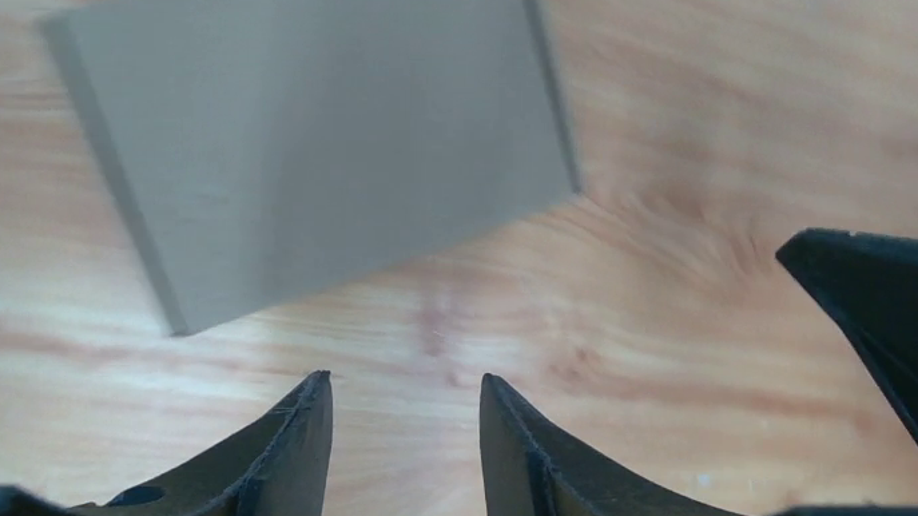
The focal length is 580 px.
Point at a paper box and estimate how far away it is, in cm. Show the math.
Pixel: (321, 138)
Opposite edges: (105, 180), (543, 32)
Apparent size = sqrt((543 - 105)^2 + (180 - 32)^2) = 462 px
Physical size: about 22.3 cm
Distance = focal length * physical size / apparent size = 580 * 22.3 / 462 = 28.0 cm
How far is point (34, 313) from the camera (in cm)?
25.8
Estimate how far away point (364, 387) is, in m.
0.300
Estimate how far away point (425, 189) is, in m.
0.291
